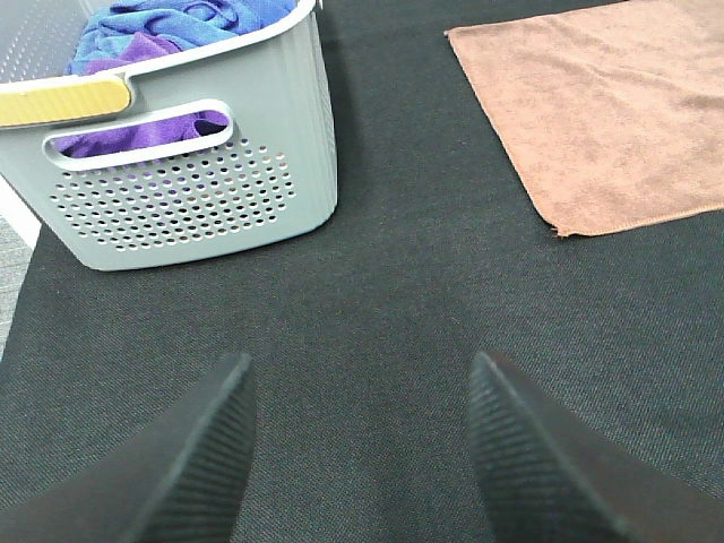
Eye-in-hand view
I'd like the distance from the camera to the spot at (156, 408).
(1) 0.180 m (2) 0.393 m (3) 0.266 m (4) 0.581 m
2
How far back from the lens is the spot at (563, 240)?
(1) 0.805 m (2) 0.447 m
2
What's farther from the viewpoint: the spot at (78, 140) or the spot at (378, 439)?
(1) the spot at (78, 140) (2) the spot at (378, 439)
1
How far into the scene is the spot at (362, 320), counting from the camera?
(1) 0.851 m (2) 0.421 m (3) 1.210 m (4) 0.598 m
2
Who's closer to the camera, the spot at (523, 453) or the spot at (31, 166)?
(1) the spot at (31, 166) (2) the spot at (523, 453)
2
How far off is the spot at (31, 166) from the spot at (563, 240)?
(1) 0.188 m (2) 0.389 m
2
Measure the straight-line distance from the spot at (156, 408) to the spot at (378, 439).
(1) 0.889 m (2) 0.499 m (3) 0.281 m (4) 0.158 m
4
